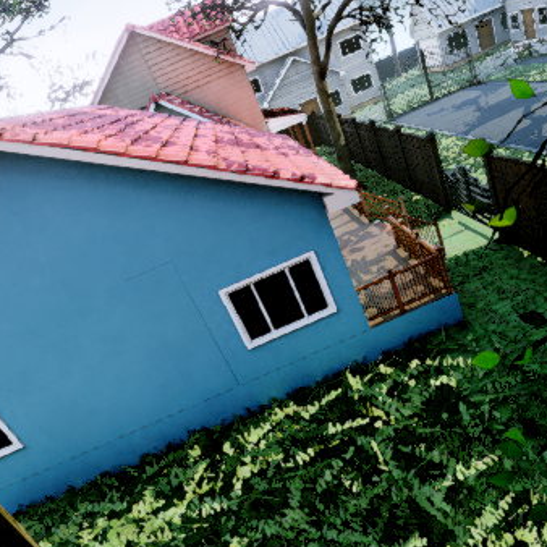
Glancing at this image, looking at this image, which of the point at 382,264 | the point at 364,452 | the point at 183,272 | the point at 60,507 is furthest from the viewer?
the point at 382,264

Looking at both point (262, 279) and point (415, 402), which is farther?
point (262, 279)

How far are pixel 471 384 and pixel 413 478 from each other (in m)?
2.42

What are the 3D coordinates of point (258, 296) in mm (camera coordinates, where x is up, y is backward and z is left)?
(-500, -10328, 272)

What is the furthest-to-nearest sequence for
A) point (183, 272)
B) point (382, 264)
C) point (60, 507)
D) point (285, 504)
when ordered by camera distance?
point (382, 264)
point (60, 507)
point (183, 272)
point (285, 504)

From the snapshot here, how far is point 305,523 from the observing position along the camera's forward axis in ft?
25.2

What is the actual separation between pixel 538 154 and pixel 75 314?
9.22 meters

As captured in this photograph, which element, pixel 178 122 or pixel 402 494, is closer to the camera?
pixel 402 494

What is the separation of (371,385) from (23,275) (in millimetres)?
6867

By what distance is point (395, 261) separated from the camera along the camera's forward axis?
13.3m

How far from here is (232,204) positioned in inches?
382

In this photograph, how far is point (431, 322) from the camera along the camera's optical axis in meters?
10.9

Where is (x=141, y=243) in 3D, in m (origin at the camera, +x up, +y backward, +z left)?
(0.49, -9.77, 2.34)

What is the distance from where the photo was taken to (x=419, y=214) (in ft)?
58.5

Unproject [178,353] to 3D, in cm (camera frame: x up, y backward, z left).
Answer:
(-165, -1053, 187)

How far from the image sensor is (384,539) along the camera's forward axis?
273 inches

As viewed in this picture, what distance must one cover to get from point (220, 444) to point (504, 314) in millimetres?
6678

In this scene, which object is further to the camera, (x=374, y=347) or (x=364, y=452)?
(x=374, y=347)

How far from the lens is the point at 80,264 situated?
9.78 m

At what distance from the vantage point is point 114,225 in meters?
9.63

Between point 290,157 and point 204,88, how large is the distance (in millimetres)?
15541

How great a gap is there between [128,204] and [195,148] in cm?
205

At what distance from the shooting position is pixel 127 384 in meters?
10.6
